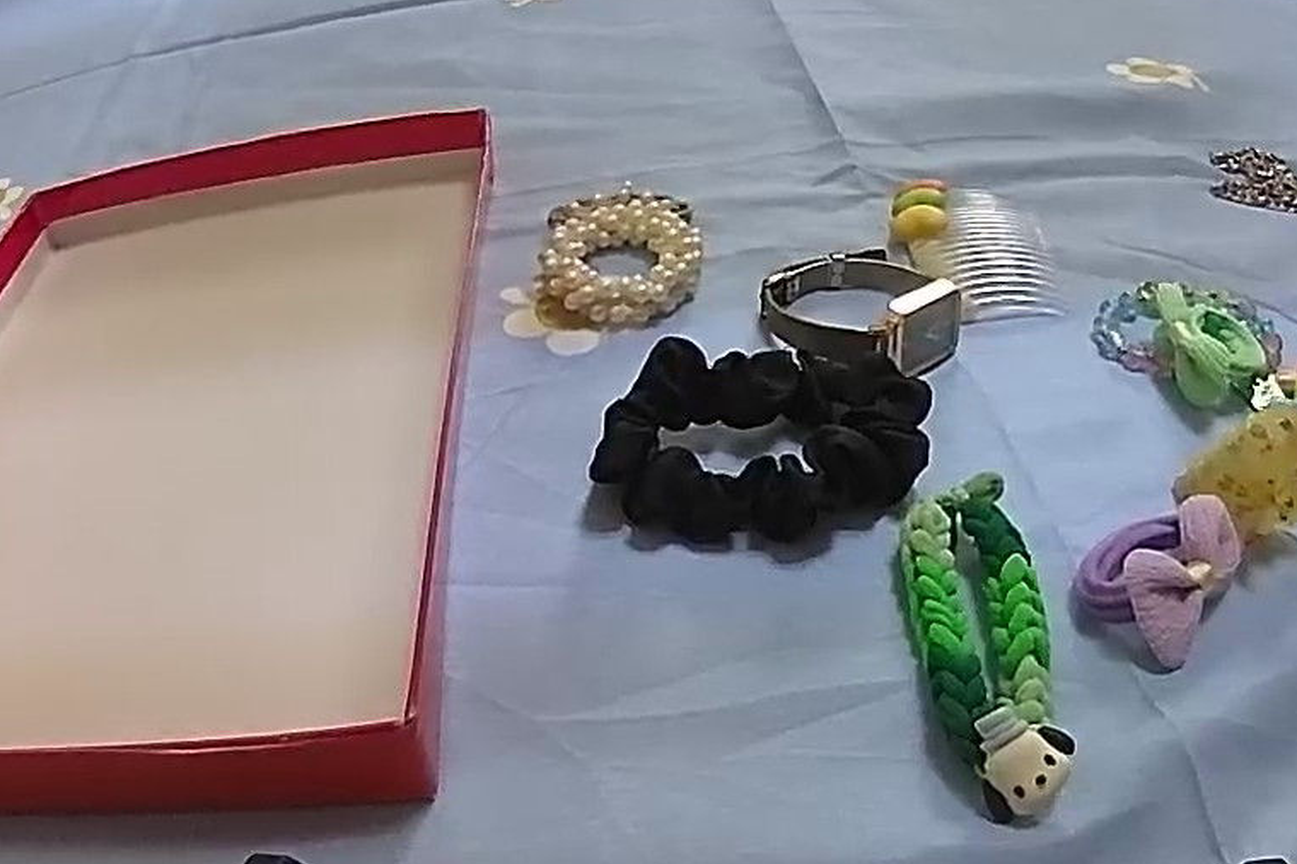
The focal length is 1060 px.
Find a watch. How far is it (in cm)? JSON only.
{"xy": [917, 333], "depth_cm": 31.5}
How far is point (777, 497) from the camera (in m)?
0.267
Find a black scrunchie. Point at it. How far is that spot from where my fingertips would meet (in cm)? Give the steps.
Where the fingertips would meet: pixel (768, 844), depth ≈ 13.1 cm
Black scrunchie: pixel (860, 419), depth ≈ 28.3 cm
Forward = object depth − fingertip depth = 28.3 − 13.1 = 15.2 cm
Right of the fingertips ≈ 2.5 cm
Down from the fingertips ≈ -7.5 cm
Total distance = √(forward² + right² + down²) = √(15.2² + 2.5² + (-7.5)²) = 17.1 cm
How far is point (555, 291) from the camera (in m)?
0.331
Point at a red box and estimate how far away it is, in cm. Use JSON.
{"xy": [130, 548], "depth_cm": 26.4}
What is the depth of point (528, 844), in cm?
21.1
